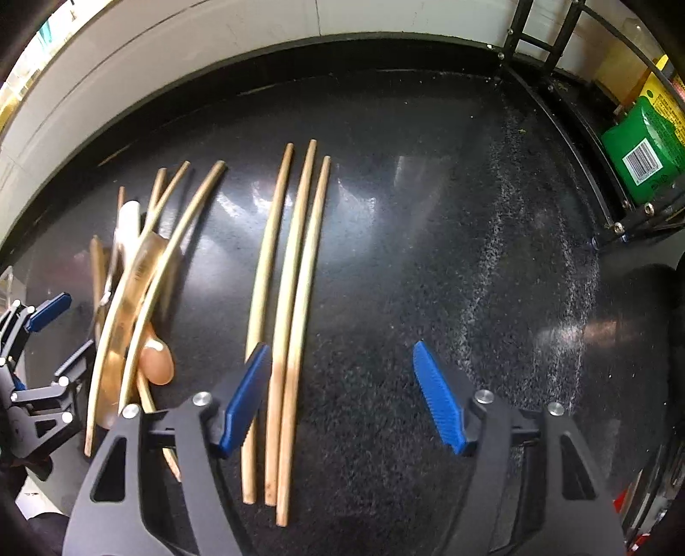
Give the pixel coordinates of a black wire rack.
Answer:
(600,180)

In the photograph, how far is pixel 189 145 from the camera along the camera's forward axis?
18.2 cm

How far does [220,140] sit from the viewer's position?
0.589 ft

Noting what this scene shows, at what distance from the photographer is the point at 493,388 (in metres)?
0.126

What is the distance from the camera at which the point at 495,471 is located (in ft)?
0.135

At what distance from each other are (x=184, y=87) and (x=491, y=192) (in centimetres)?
28.7

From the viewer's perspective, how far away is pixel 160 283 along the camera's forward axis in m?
0.140

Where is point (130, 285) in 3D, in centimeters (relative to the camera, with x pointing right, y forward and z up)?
(-13.9, 12.9, -0.4)

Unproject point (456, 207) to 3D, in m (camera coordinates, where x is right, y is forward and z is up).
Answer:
(0.073, 0.155, 0.047)

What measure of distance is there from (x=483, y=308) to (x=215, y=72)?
293 millimetres

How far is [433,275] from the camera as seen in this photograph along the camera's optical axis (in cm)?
14.4

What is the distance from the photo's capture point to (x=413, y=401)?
127 millimetres

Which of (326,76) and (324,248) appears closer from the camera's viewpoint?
(324,248)

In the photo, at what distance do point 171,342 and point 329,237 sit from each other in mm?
122

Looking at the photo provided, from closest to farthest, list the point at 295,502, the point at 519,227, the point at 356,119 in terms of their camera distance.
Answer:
the point at 295,502 → the point at 519,227 → the point at 356,119

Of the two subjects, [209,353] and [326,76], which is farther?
[326,76]

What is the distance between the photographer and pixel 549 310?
13.5 cm

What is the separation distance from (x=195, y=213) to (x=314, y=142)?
98mm

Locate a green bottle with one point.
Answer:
[647, 154]
